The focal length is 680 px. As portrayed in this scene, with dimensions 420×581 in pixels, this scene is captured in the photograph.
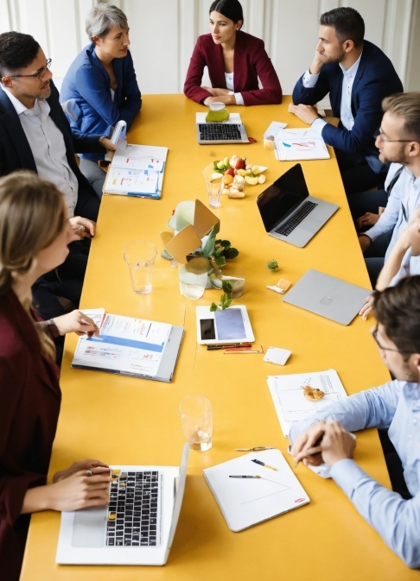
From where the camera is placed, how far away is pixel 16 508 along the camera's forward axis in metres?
1.59

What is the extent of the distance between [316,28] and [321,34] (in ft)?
5.75

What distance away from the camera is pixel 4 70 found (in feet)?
8.97

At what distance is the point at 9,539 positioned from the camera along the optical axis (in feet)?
5.49

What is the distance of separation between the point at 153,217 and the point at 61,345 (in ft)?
2.08

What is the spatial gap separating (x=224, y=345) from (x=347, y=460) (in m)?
0.59

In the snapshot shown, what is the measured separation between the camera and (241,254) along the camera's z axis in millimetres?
2517

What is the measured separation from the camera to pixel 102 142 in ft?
10.8

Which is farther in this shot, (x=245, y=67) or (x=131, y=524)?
(x=245, y=67)

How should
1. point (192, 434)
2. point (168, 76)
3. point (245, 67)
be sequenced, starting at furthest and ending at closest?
point (168, 76), point (245, 67), point (192, 434)

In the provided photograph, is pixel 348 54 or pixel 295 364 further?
pixel 348 54

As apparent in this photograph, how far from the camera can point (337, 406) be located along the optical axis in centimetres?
179

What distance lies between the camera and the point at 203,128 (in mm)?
3491

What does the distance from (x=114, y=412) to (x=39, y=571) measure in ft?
1.59

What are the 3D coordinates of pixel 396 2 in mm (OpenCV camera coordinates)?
(1350, -2093, 4862)

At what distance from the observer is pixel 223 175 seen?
118 inches

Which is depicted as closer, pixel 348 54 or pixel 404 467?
pixel 404 467

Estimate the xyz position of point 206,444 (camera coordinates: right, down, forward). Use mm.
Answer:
(-10, 394, 1739)

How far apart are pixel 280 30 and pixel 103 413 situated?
400 centimetres

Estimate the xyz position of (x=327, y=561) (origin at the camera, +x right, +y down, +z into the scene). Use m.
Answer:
(0.26, 0.59, 1.47)

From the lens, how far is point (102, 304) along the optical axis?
7.43 feet

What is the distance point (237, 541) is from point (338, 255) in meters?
1.30

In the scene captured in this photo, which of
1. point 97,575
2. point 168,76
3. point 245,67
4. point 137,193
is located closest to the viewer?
point 97,575
